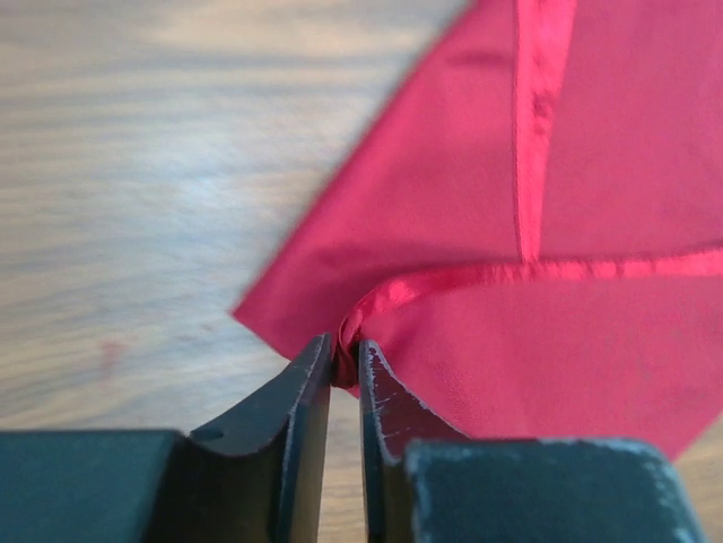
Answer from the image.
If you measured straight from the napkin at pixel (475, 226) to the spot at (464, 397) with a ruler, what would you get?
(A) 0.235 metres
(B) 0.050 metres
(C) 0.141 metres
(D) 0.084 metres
D
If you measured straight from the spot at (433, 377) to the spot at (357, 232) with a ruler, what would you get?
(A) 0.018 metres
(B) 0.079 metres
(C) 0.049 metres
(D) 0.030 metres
B
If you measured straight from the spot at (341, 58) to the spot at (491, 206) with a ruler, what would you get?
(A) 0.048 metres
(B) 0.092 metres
B
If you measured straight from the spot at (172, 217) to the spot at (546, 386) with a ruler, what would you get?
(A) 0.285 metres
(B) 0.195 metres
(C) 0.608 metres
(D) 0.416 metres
B
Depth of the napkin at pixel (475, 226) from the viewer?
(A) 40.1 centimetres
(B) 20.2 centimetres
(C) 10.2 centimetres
B
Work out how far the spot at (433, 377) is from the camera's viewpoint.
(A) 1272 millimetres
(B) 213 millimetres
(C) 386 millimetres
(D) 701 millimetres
B
